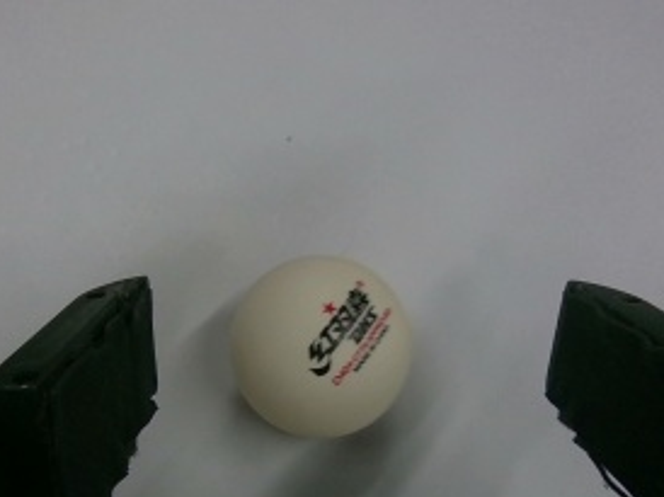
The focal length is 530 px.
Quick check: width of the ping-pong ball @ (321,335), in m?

Around 0.036 metres

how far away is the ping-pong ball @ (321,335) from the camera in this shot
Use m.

Around 0.099 metres

